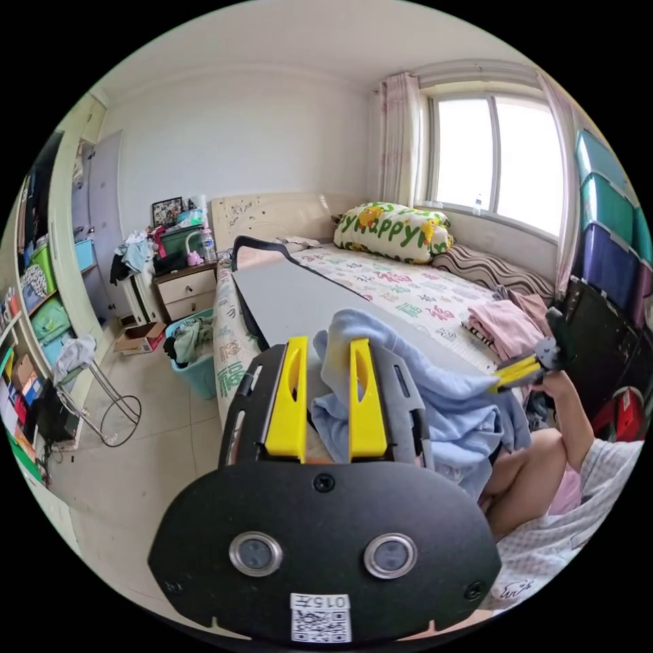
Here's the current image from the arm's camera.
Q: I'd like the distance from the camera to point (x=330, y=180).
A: Around 70.6 inches.
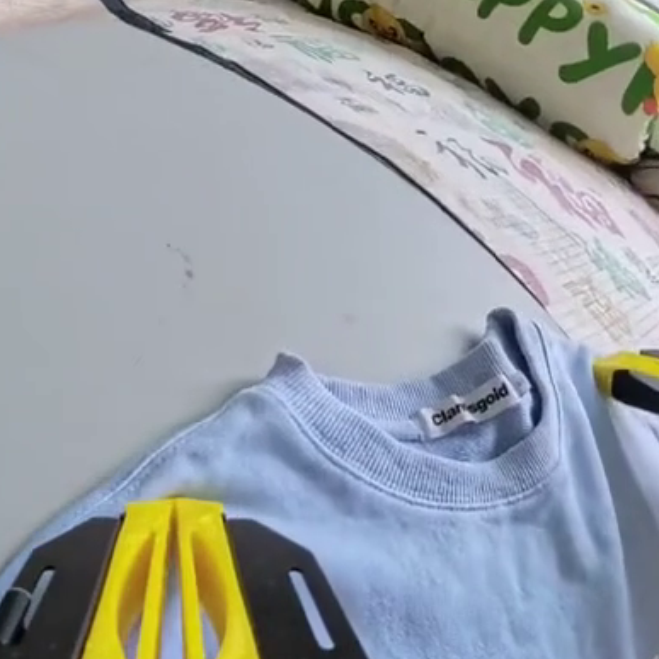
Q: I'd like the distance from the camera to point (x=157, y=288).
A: Around 9.2 inches.
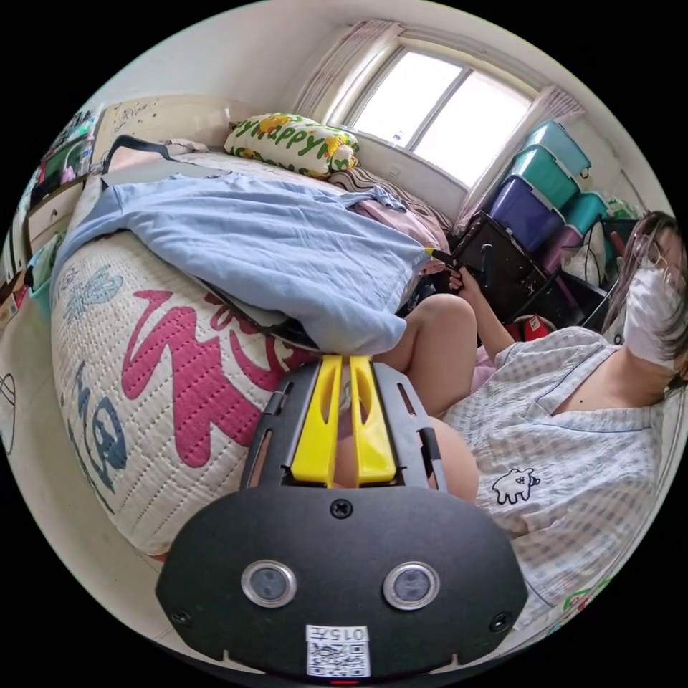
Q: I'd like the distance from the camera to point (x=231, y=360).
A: Around 4.7 inches.
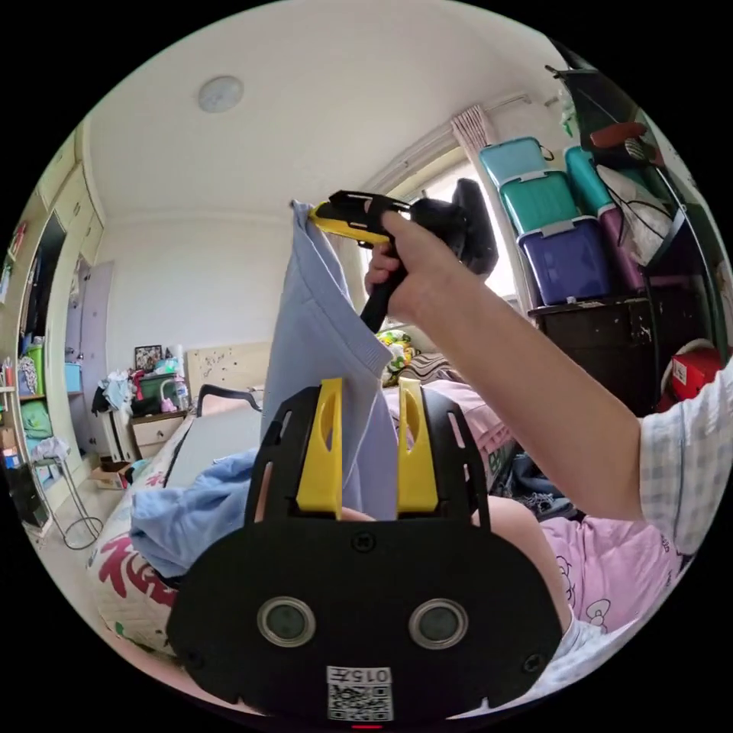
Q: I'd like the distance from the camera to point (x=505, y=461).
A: Around 20.6 inches.
